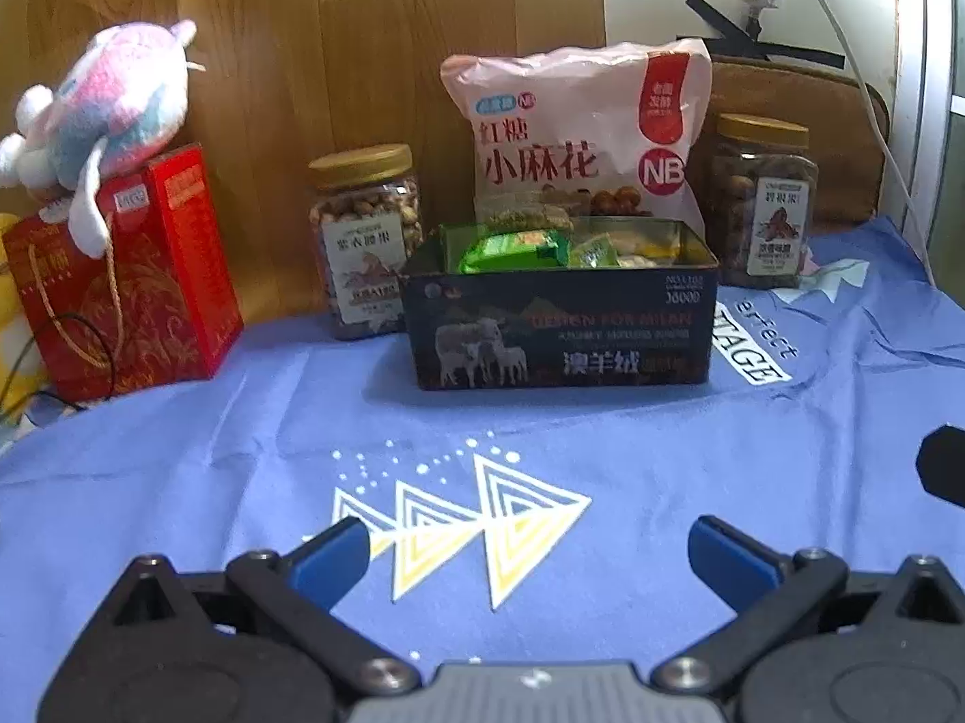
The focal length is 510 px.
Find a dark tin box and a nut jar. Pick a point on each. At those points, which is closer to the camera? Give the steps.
Dark tin box: pixel (536, 326), depth ≈ 31.4 cm
Nut jar: pixel (365, 216), depth ≈ 36.7 cm
Comparison: 31.4 < 36.7
Closer: dark tin box
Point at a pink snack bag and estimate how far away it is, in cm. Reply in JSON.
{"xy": [578, 129], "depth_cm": 37.6}
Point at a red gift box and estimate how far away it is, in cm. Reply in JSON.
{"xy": [168, 320], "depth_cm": 34.0}
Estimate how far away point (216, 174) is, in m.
0.387
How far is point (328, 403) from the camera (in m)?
0.331
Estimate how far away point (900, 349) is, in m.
0.352
